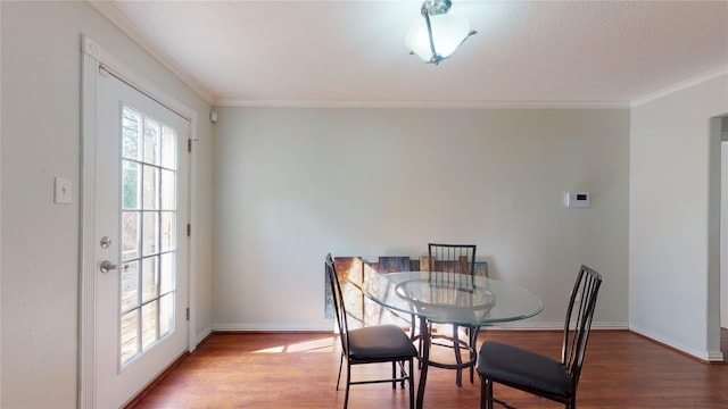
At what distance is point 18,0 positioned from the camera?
117 cm

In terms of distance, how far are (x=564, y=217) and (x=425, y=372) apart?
93.8 inches

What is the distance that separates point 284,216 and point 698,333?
153 inches

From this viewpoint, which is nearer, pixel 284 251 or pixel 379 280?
pixel 379 280

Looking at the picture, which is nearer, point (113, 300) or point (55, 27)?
point (55, 27)

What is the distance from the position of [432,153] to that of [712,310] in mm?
2713

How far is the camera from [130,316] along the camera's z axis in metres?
1.83

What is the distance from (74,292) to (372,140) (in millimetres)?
2459

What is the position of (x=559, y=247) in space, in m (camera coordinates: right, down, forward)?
(2.07, 0.45, 2.99)

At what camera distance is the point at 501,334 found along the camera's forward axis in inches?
114

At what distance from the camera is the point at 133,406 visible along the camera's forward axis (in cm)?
182

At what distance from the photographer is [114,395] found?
1.69 meters

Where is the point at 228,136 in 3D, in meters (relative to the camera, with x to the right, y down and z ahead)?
(-1.41, -0.70, 2.92)

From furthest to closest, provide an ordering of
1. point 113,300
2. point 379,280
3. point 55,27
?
1. point 379,280
2. point 113,300
3. point 55,27

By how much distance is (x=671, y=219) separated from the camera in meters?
2.64

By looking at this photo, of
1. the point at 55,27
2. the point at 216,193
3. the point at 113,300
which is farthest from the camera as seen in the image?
the point at 216,193

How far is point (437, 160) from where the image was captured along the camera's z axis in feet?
9.78

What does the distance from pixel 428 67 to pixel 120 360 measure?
9.57 ft

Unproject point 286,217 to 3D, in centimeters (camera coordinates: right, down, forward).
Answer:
(-81, 14, 294)

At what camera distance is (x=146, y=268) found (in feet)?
6.48

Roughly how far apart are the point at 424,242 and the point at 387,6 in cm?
212

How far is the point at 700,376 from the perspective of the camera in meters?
2.19

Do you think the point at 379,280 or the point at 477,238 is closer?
the point at 379,280
